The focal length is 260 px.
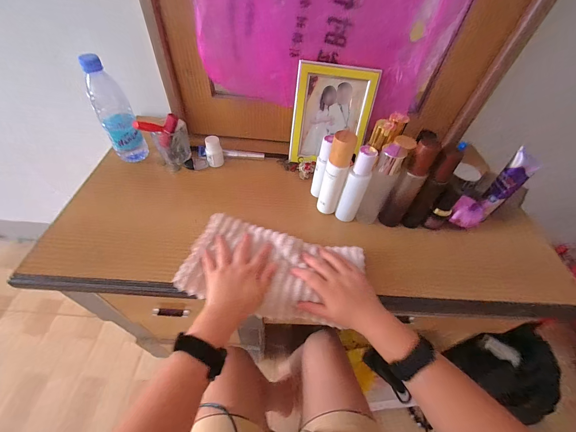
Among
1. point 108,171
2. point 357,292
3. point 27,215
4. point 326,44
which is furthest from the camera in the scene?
point 27,215

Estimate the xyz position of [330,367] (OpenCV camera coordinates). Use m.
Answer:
(0.096, 0.339, 0.578)

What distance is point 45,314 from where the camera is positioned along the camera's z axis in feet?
3.425

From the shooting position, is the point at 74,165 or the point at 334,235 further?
the point at 74,165

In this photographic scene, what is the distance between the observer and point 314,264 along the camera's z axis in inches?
17.16

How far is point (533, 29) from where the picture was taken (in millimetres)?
460

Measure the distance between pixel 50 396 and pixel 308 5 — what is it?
1431 mm

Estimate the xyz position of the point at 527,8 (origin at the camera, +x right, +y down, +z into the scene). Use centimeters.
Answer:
(42.7, -37.0, 45.8)

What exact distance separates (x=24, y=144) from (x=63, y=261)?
49.07 inches

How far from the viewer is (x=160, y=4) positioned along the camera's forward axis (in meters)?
0.458

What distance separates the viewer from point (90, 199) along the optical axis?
20.36 inches

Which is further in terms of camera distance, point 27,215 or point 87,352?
point 27,215

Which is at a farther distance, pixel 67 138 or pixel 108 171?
pixel 67 138

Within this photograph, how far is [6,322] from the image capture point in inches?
40.45

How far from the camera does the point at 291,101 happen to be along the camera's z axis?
1.877 ft

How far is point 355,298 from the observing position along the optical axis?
396mm

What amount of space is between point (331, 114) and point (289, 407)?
844mm

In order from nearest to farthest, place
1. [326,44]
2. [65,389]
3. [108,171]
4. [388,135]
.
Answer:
[388,135], [326,44], [108,171], [65,389]

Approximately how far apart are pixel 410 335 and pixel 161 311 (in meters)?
0.454

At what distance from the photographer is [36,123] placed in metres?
1.189

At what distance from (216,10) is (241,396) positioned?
73.4 centimetres

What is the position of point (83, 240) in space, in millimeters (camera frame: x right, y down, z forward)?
(-371, 45, 468)

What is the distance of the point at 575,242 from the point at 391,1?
1.033 metres
